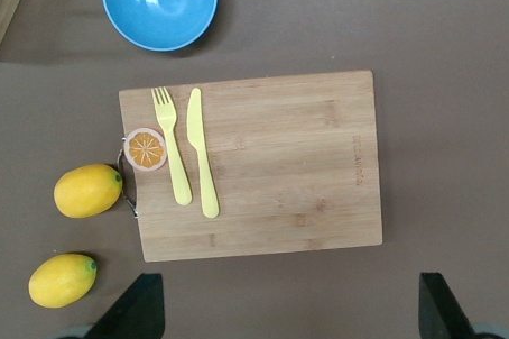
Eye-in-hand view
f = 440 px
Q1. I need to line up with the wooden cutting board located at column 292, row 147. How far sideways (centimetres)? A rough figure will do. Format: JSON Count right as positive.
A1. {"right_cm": -3}

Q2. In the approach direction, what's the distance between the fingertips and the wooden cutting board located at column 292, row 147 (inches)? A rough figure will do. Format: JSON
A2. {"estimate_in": 16}

